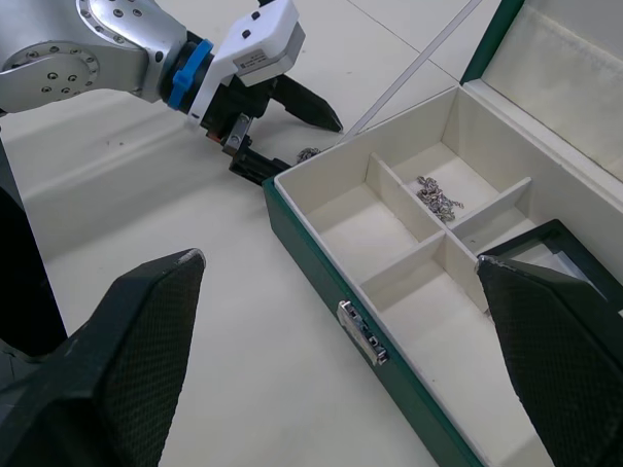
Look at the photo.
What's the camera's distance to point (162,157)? around 0.348 m
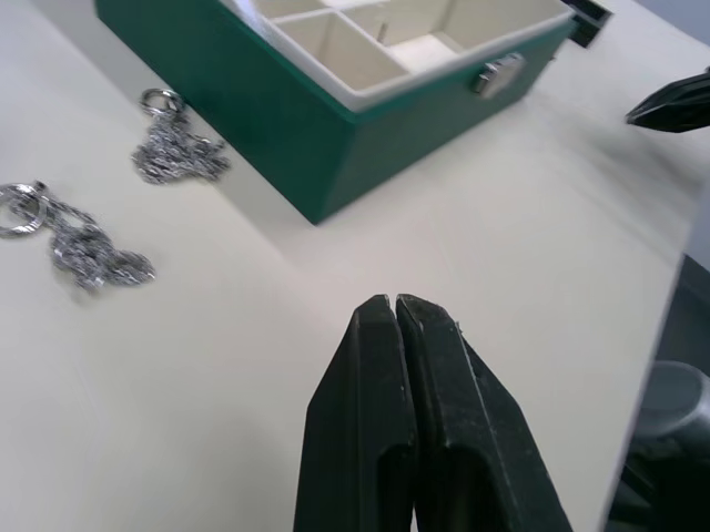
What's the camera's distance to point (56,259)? around 0.150 m
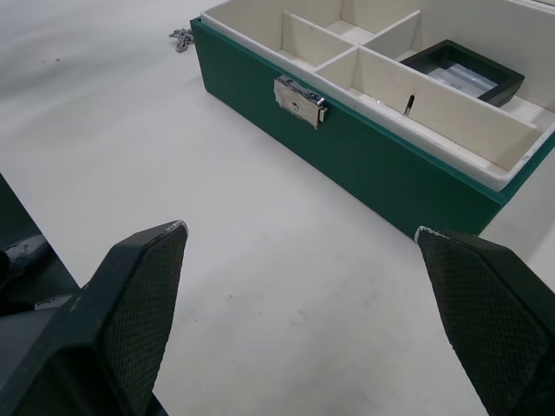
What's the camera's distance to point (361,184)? around 0.196 m
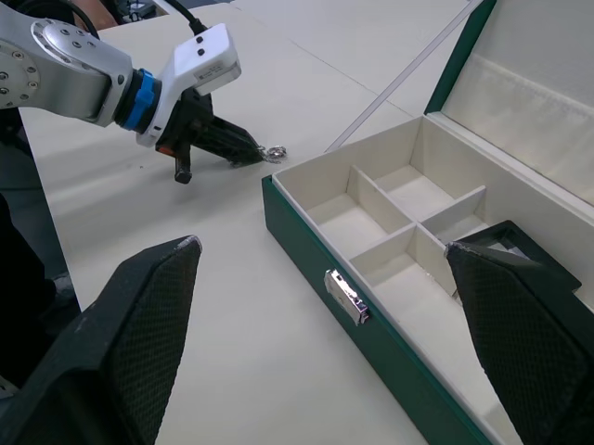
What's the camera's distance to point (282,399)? around 0.223 m
